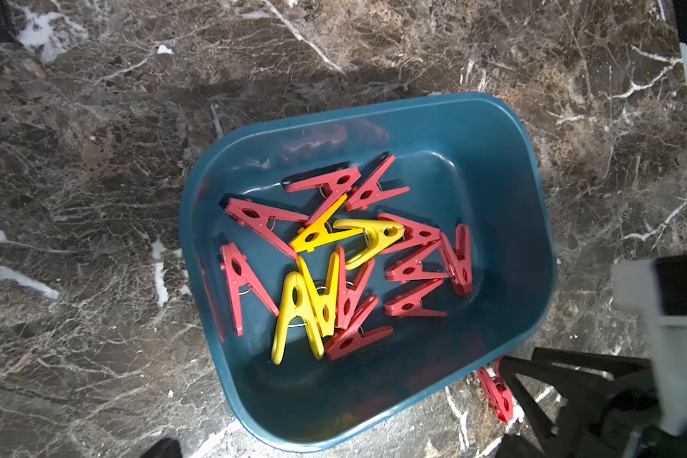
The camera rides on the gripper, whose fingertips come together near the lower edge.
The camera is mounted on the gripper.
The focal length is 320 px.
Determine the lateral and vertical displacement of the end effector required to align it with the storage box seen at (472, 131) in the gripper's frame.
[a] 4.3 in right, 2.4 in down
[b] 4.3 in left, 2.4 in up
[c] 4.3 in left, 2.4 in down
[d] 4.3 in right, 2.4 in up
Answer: d
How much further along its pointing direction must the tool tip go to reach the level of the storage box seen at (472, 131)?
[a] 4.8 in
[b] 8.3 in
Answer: b
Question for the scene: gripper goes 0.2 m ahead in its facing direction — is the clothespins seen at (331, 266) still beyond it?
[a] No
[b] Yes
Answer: a
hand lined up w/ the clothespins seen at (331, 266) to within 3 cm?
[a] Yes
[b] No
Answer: a
